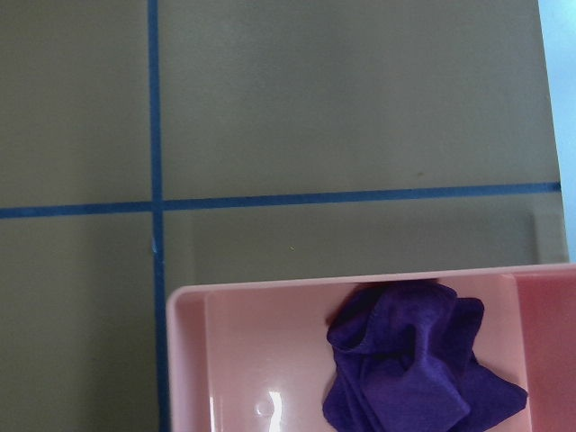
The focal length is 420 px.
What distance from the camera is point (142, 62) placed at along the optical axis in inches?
16.36

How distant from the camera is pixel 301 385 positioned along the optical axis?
39.0 cm

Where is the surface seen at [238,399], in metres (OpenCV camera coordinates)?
(-0.047, 0.171, 0.386)

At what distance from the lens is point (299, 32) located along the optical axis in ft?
1.393

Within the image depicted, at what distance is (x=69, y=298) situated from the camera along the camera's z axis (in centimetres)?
39.1

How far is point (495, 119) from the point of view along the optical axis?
42.4 cm

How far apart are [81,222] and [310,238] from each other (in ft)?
0.724

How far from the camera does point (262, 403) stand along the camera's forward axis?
0.386 meters

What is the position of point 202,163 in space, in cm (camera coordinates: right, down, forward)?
(-8.5, -5.0, 40.8)

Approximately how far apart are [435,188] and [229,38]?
10.08 inches

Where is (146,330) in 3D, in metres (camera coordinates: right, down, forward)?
(-0.134, 0.109, 0.391)

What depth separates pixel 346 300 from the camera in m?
0.399

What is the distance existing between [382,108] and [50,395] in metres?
0.419

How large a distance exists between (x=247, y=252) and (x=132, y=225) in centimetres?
11.3

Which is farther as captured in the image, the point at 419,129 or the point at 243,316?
the point at 419,129

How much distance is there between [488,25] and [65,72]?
0.434 metres

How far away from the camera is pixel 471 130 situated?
422 mm

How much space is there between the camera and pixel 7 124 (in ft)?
1.327

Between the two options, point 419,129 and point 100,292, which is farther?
point 419,129

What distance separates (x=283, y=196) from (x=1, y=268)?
0.904 ft
